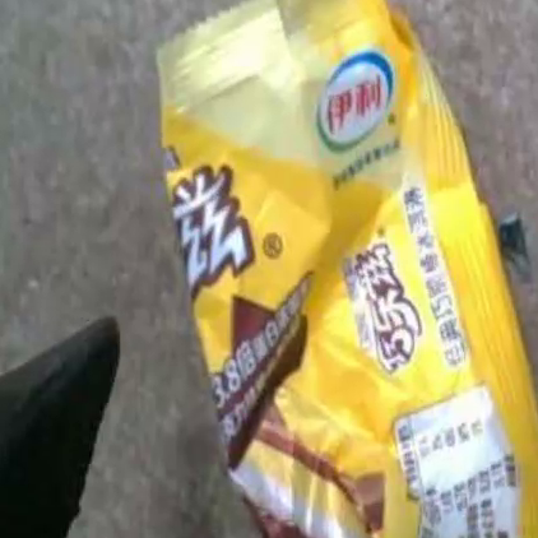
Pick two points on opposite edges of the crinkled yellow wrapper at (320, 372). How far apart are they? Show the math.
Real span ≈ 7.2 cm
Edge pixels: (212, 393), (520, 334)
Span in the image = √((520 - 212)² + (393 - 334)²) = 314 px
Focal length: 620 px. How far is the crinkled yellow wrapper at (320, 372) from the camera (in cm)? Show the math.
Distance from the camera = focal length · real span / span in the image = 620 · 7.2 / 314 = 14.2 cm
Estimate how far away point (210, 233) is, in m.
0.140
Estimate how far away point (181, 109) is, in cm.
13.8
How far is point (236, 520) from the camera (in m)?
0.160
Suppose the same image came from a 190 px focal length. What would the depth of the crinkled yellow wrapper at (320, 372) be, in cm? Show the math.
Distance from the camera = focal length · real span / span in the image = 190 · 7.2 / 314 = 4.4 cm
